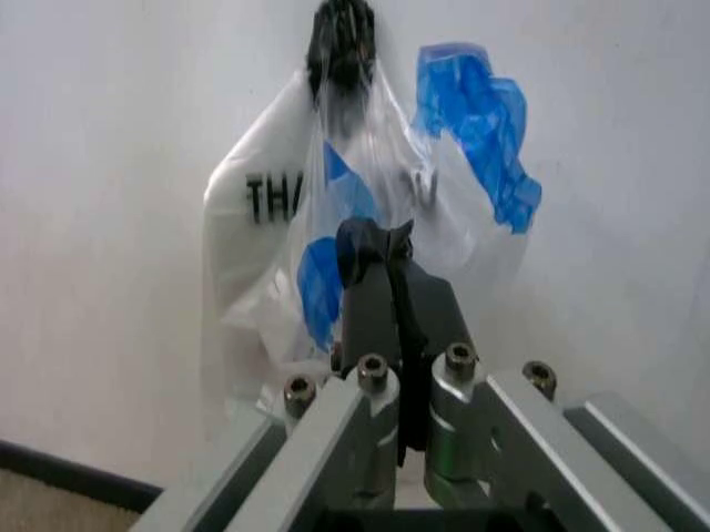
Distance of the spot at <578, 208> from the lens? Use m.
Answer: ~0.393 metres
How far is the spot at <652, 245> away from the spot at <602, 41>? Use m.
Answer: ~0.169 metres
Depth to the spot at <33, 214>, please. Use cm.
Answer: ~60.1 centimetres
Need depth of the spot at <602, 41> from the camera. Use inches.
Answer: ~14.2 inches
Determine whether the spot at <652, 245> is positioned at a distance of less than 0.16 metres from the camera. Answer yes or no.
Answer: No
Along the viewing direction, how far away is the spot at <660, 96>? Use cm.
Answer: ~35.7 centimetres
